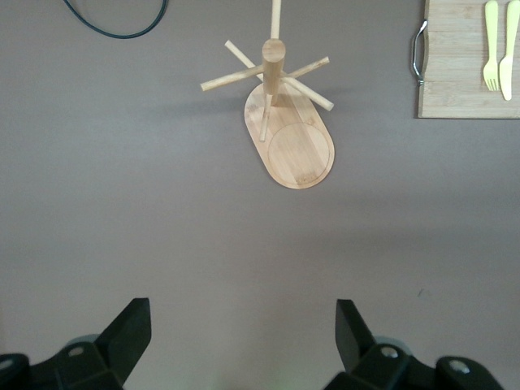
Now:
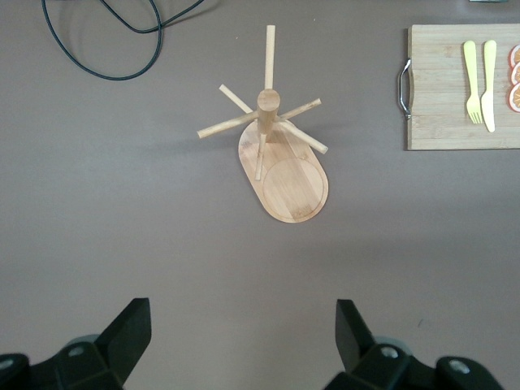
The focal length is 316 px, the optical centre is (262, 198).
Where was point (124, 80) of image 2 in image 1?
[130, 39]
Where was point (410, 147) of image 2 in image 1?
[421, 114]
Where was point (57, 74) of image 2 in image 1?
[61, 30]
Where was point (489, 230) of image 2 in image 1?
[497, 202]
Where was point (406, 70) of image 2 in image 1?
[421, 32]
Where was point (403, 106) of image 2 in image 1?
[416, 71]
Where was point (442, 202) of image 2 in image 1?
[450, 173]
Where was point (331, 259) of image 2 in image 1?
[334, 227]
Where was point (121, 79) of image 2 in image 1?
[126, 37]
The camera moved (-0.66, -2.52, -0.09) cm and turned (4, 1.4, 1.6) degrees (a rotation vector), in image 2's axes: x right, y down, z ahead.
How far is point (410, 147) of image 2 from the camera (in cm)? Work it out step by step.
In image 1: (421, 114)
Lens distortion: small
Corrected for the turn = (421, 114) rotated by (-4, -1.4, -1.6) degrees = (407, 134)
Parallax in y = 134 - 147 = -13 px
Pixels from centre = 134 - 198 = -64 px
Depth = (focal length · move down - pixels from centre · move ahead) / parallax = (316 · (-2.52) - (-64) · (-0.09)) / (-13) = (-796.32 - 5.76) / (-13) = -802.08 / (-13) = 61.7 cm
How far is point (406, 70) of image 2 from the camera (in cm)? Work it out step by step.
In image 1: (421, 32)
Lens distortion: small
Corrected for the turn = (421, 32) rotated by (-4, -1.4, -1.6) degrees = (402, 57)
Parallax in y = 57 - 70 = -13 px
Pixels from centre = 57 - 198 = -141 px
Depth = (focal length · move down - pixels from centre · move ahead) / parallax = (316 · (-2.52) - (-141) · (-0.09)) / (-13) = (-796.32 - 12.69) / (-13) = -809.01 / (-13) = 62.2 cm
